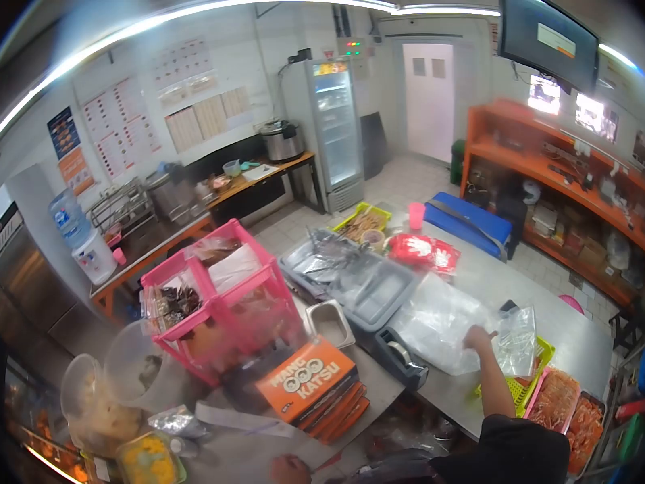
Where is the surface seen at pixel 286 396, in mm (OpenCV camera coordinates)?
(-67, 283, 390)

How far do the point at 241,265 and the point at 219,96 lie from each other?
6.095 ft

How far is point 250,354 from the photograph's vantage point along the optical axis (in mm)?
672

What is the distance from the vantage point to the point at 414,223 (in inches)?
43.59

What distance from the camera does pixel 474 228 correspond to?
3.447 ft

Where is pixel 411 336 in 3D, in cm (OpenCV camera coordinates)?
(27.6, 29.3, 70.1)

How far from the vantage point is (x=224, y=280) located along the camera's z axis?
60.8 centimetres

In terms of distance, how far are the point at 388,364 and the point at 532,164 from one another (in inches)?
87.81

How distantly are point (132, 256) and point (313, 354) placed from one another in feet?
5.12

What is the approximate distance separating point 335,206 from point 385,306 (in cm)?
179.1

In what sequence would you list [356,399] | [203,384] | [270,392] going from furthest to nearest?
1. [203,384]
2. [356,399]
3. [270,392]

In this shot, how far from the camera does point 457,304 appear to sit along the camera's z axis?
2.479 ft

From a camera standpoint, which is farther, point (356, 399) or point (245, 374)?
point (245, 374)

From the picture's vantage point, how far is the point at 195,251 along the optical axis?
664 mm

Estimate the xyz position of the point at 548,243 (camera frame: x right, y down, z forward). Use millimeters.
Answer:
(1978, -6, 1495)

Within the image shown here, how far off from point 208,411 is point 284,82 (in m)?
2.36

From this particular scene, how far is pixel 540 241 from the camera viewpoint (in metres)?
1.55

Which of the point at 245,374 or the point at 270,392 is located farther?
the point at 245,374

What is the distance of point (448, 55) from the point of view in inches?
84.19

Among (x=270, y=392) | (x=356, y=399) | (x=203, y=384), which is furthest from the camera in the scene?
(x=203, y=384)

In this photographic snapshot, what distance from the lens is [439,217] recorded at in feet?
3.66

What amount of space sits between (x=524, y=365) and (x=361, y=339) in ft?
1.83
